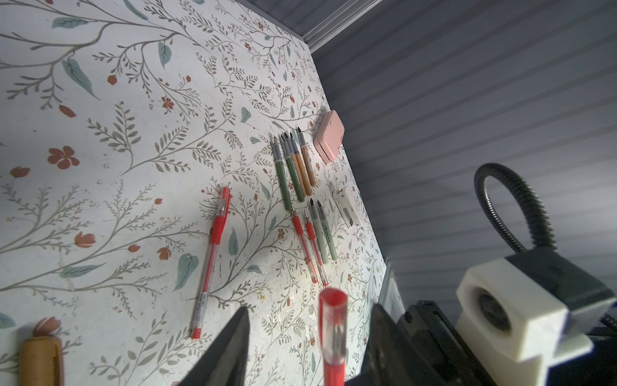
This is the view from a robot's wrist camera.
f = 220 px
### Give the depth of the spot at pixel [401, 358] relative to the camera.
6.6 cm

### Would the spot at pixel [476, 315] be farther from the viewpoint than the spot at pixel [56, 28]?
nope

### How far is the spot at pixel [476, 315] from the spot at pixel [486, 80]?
63.7 cm

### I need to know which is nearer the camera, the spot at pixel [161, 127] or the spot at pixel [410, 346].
the spot at pixel [410, 346]

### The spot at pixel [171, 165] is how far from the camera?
22.6 cm

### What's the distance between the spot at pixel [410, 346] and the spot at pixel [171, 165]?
24.6 cm

